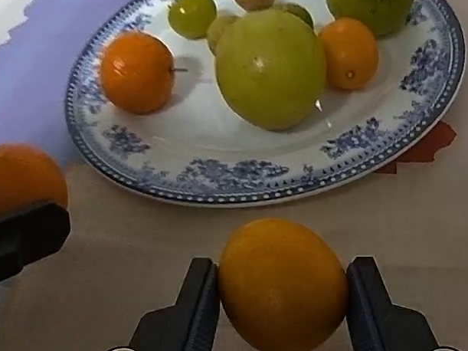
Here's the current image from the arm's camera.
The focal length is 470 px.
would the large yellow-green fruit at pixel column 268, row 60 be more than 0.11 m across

no

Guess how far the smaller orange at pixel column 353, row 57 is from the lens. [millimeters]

211

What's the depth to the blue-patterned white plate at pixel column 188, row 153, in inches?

8.1

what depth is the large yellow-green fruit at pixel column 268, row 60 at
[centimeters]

18.7

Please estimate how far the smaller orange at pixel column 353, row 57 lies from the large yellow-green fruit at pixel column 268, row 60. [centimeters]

4.5

